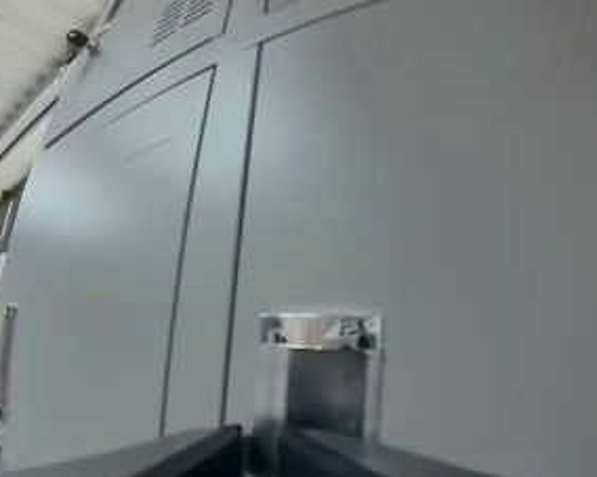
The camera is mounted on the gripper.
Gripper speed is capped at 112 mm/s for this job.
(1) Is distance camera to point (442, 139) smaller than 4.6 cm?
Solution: nope
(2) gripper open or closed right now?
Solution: It looks closed or nearly closed, with the dark fingertips almost touching at the bottom of the view.
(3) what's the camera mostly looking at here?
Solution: It's looking up at a large, smooth grey panelled surface, like a cabinet or machine enclosure.
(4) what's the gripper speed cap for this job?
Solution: The gripper speed cap is 112 mm/s.
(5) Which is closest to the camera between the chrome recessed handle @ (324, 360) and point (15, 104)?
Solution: chrome recessed handle @ (324, 360)
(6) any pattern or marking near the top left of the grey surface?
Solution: Yes, there's a group of short parallel slots that look like vents.
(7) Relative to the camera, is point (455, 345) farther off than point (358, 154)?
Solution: nope
